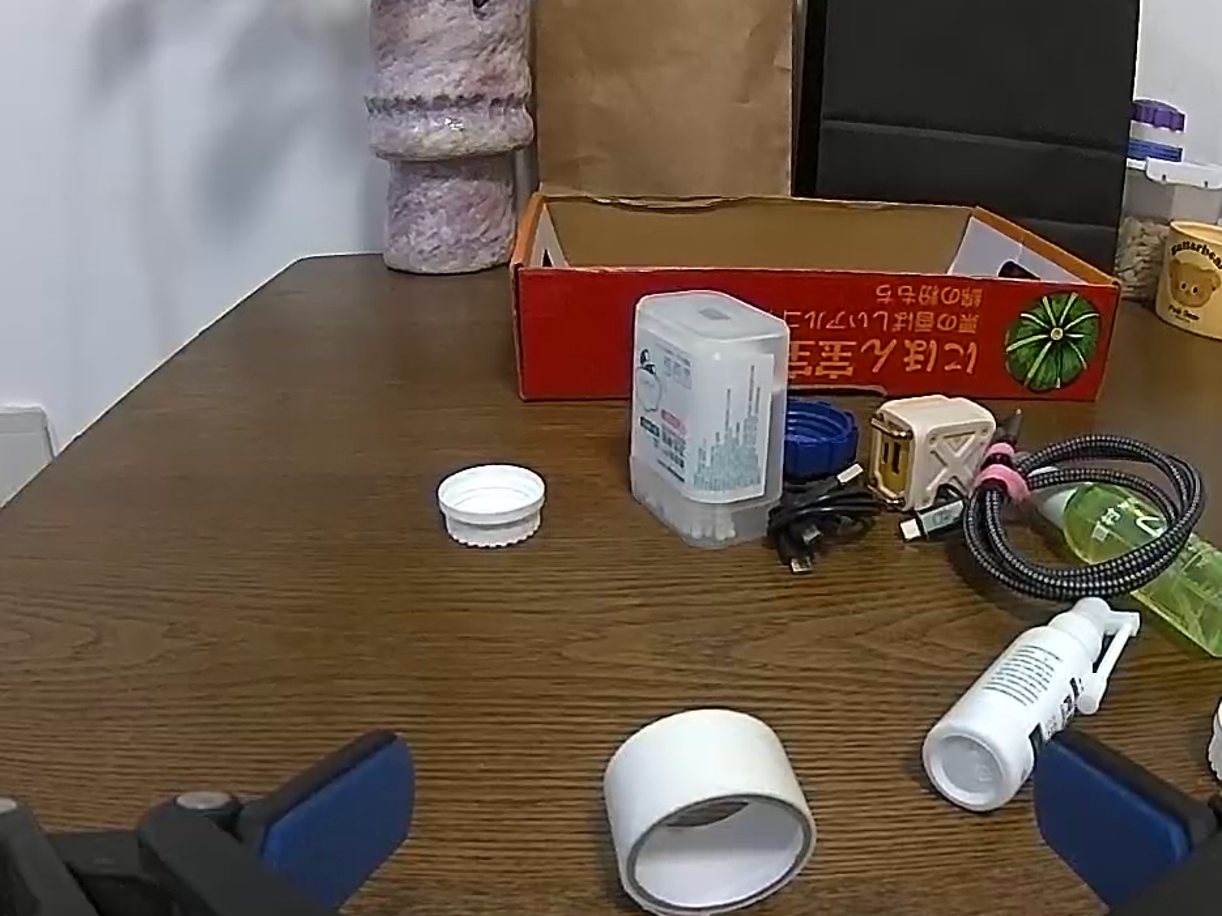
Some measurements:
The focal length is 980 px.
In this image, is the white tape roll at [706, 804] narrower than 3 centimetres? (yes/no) No.
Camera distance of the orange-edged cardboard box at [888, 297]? I'd say 48.6 centimetres.
